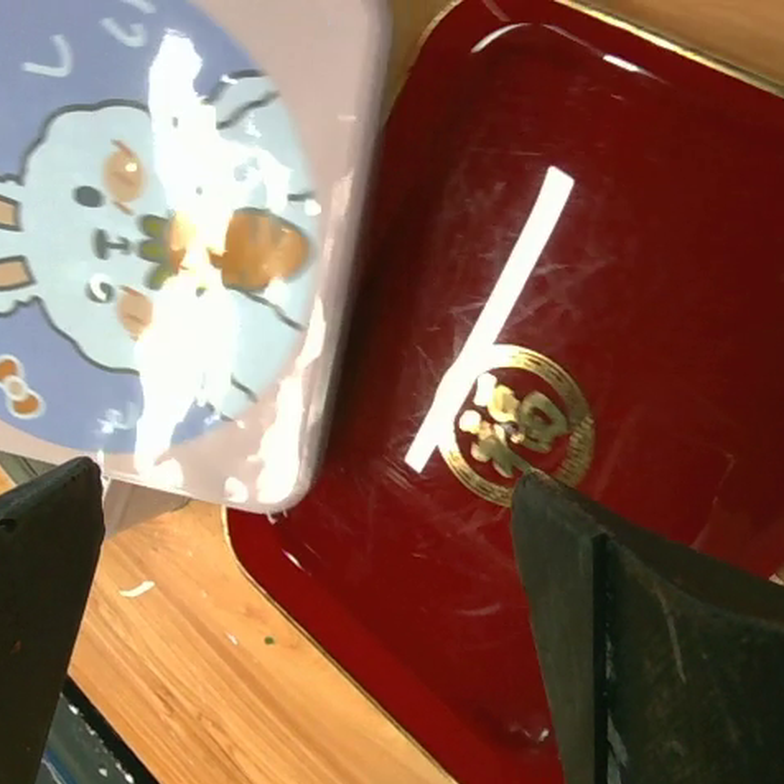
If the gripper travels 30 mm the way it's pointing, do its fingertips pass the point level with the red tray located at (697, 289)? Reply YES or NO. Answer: NO
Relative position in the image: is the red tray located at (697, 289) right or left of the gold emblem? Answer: right
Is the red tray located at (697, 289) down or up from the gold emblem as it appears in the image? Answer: up
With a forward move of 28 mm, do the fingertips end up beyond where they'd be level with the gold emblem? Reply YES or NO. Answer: NO
